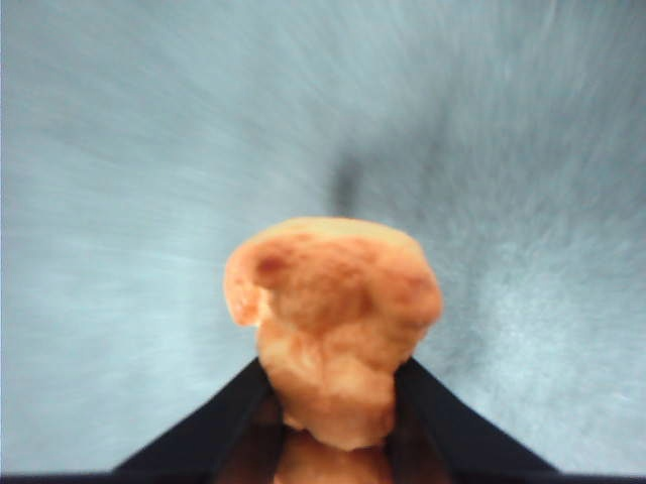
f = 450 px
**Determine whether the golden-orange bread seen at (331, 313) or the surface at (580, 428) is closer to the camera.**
the golden-orange bread seen at (331, 313)

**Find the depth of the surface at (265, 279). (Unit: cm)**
9.1 cm

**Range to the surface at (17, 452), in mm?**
223 mm

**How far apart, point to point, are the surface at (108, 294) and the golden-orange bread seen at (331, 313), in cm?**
14.1 cm

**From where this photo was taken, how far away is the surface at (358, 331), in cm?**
8.8 cm

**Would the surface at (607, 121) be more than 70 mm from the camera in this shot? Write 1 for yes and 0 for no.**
1

